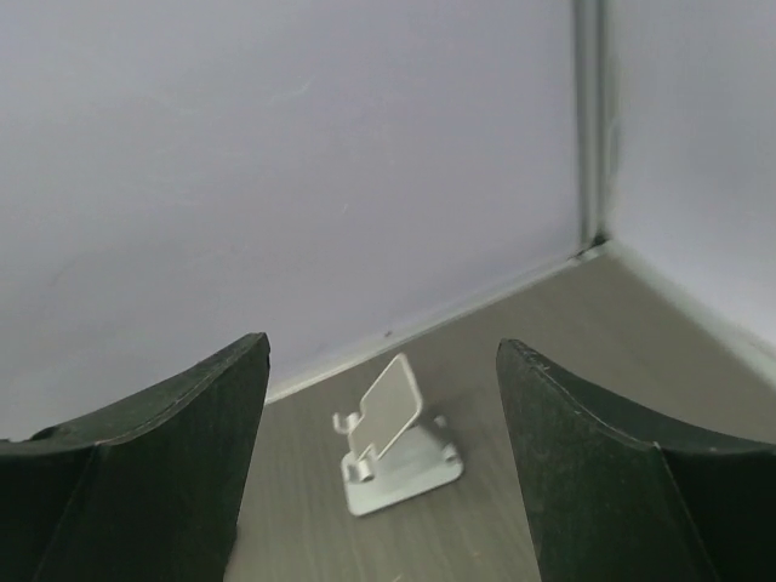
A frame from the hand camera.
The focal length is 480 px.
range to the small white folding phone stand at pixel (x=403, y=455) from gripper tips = 340 millimetres
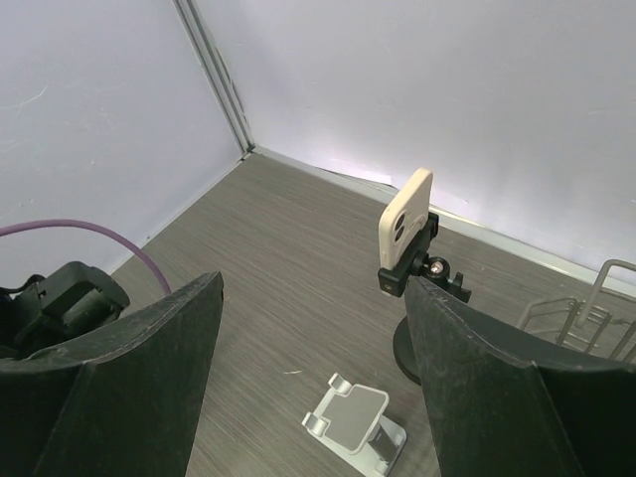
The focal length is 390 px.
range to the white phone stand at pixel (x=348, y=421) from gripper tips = 288 millimetres
